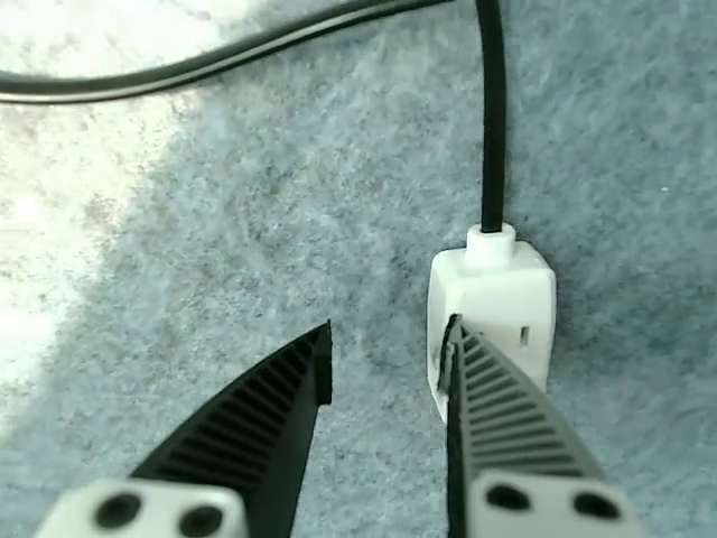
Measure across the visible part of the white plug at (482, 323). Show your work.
Physical span ≈ 3.3 cm
Opposite edges: (427, 323), (555, 323)
Apparent span = 555 - 427 = 128 px
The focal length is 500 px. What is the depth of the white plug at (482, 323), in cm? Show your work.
Depth = focal length * physical span / apparent span = 500 * 3.3 / 128 = 12.9 cm
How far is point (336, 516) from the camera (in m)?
0.200
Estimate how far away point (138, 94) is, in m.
0.110
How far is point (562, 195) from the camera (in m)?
0.127
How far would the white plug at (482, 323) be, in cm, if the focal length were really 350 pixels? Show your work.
Depth = focal length * physical span / apparent span = 350 * 3.3 / 128 = 9.0 cm
